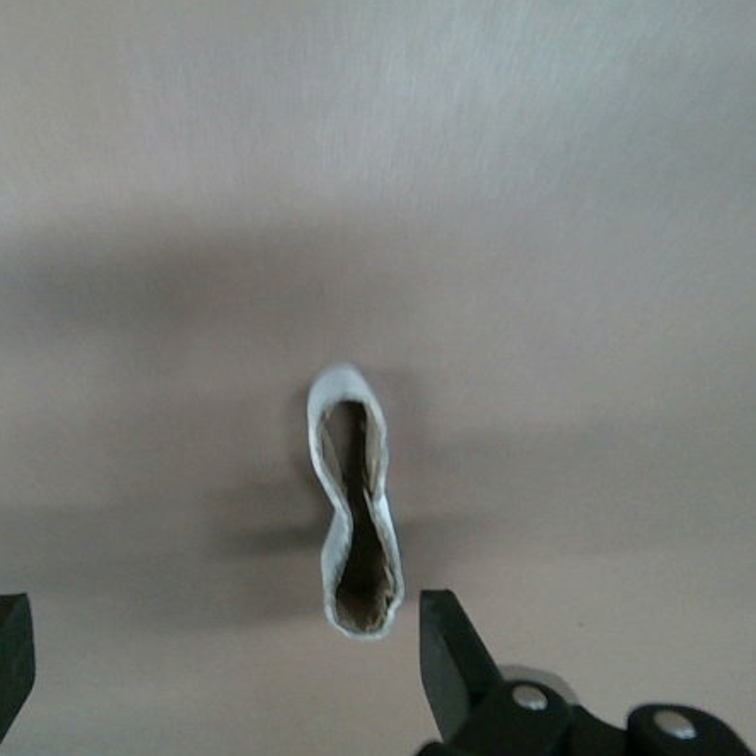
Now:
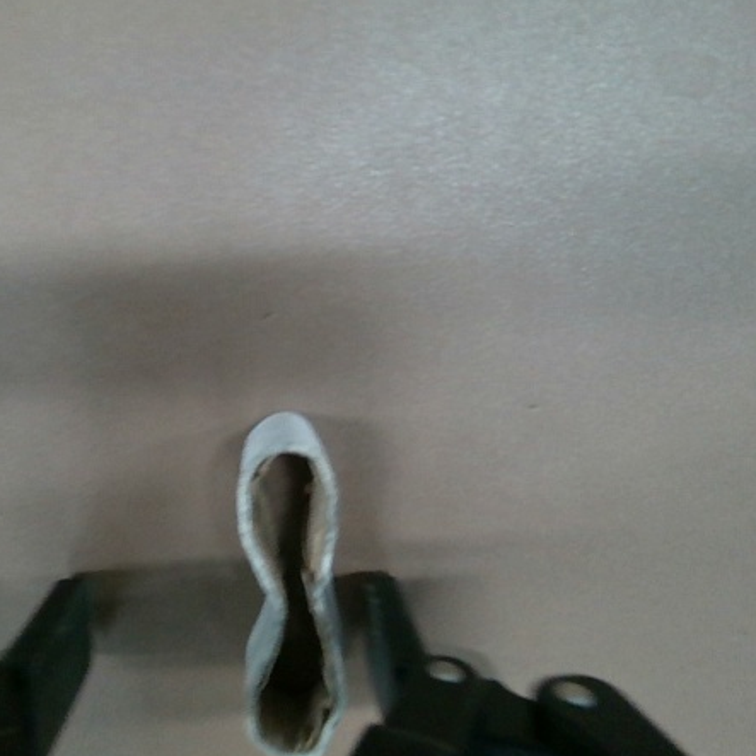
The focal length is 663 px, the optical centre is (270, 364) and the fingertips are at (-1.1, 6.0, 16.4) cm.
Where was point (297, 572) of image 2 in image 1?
[359, 492]
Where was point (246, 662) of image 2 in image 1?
[322, 563]
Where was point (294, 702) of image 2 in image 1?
[362, 598]
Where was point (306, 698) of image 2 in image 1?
[371, 594]
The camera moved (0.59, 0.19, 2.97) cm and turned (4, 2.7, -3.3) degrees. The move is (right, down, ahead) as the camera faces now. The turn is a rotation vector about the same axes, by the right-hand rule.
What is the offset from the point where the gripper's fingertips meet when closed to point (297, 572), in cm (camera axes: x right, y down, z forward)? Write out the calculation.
In image 1: (359, 492)
Lens distortion: small
Without the rotation = (359, 492) rotated by (-4, -2.7, 3.3) degrees = (320, 544)
Disparity in y = 544 - 572 = -28 px
Pixels from centre = 544 - 364 = 180 px
Depth = (focal length * move down - pixels from centre * move ahead) / disparity = (663 * 0.19 - 180 * 2.97) / (-28) = (125.97 - 534.6) / (-28) = -408.63 / (-28) = 14.6 cm
Right of the camera = (x - centre x) * depth / focal length = (297 - 270) * 14.6 / 663 = 0.6 cm
Down from the camera = (y - centre y) * depth / focal length = (572 - 364) * 14.6 / 663 = 4.6 cm
From the fingertips = (right, down, depth) - fingertips = (0.6, 4.6, 14.6) - (-1.1, 6.0, 16.4) = (1.7, -1.4, -1.8) cm
If I closed now, would that point be between the fingertips? maybe
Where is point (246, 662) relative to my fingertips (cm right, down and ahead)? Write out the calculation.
In image 1: (322, 563)
Lens distortion: small
Without the rotation = (322, 563) rotated by (-4, -2.7, 3.3) degrees = (278, 616)
Disparity in y = 616 - 662 = -46 px
Pixels from centre = 616 - 364 = 252 px
Depth = (focal length * move down - pixels from centre * move ahead) / disparity = (663 * 0.19 - 252 * 2.97) / (-46) = (125.97 - 748.44) / (-46) = -622.47 / (-46) = 13.5 cm
Right of the camera = (x - centre x) * depth / focal length = (246 - 270) * 13.5 / 663 = -0.5 cm
Down from the camera = (y - centre y) * depth / focal length = (662 - 364) * 13.5 / 663 = 6.1 cm
From the fingertips = (right, down, depth) - fingertips = (-0.5, 6.1, 13.5) - (-1.1, 6.0, 16.4) = (0.6, 0.1, -2.9) cm
If I closed now, would that point be between the fingertips? maybe
